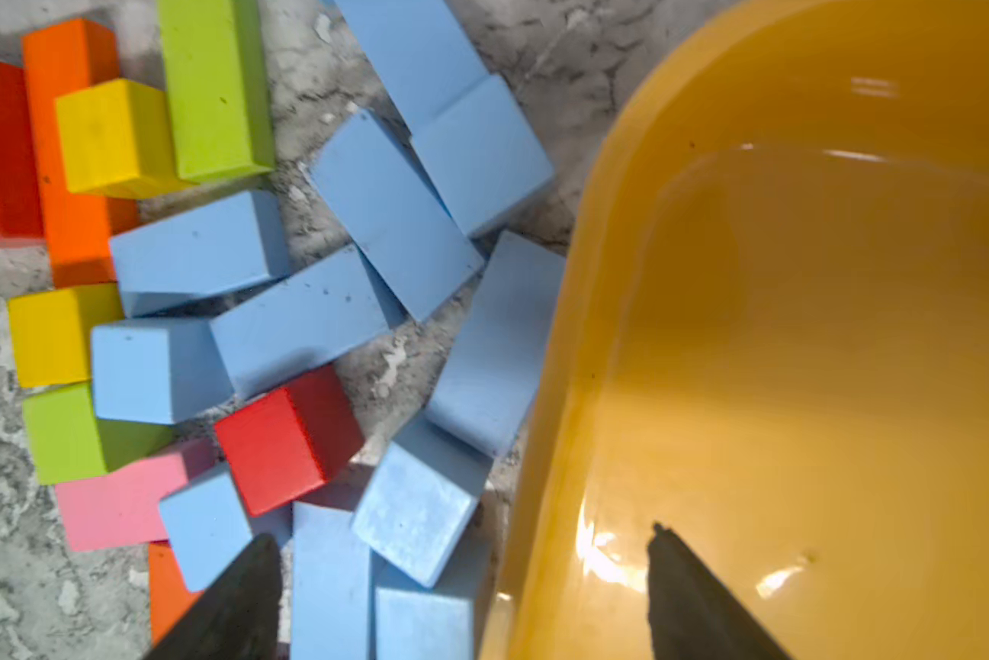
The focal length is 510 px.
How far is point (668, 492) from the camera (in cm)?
15.4
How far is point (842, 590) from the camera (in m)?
0.144
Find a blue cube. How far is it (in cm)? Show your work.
Pixel: (418, 507)
Edges: (373, 474), (466, 525)
Size in the image = √((466 - 373)² + (525 - 474)²) = 106 px
Real size ≈ 3.0 cm
Distance = focal length × real size / size in the image = 510 × 3.0 / 106 = 14.4 cm
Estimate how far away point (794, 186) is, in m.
0.141
